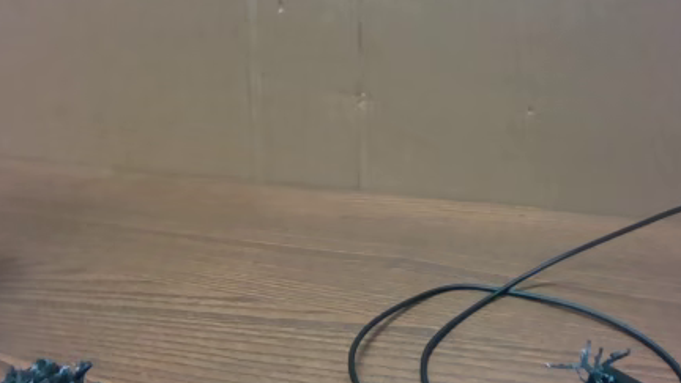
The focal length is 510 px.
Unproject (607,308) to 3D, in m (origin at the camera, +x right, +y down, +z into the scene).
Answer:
(0.222, 0.097, 0.425)

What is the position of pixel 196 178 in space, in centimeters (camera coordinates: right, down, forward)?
(-20.8, -1.8, 73.5)

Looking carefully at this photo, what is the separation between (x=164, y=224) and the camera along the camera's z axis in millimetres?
602

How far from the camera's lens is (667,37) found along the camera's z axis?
1.635 feet

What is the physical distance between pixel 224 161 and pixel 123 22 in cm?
22.4

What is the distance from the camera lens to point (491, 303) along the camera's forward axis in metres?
0.437

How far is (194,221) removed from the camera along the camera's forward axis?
0.604 m

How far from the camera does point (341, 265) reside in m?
0.500

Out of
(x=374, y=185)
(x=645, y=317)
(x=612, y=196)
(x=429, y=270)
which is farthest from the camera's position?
(x=374, y=185)

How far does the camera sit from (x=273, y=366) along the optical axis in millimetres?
376

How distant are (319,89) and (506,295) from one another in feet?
1.080

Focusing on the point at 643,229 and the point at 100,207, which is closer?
the point at 643,229

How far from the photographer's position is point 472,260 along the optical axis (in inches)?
19.69

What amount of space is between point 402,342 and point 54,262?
376 millimetres

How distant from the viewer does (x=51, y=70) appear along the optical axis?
740 millimetres

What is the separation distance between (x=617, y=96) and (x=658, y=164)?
87 mm

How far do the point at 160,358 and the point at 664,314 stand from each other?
0.403m

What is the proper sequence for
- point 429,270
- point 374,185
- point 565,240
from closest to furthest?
point 429,270
point 565,240
point 374,185

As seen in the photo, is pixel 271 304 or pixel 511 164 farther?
pixel 511 164

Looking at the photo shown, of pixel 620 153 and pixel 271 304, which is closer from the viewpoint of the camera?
pixel 271 304

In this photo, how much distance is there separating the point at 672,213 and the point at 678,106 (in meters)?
0.115

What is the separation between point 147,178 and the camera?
2.438 ft

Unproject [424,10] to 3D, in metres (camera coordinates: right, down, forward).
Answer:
(0.091, -0.195, 0.556)
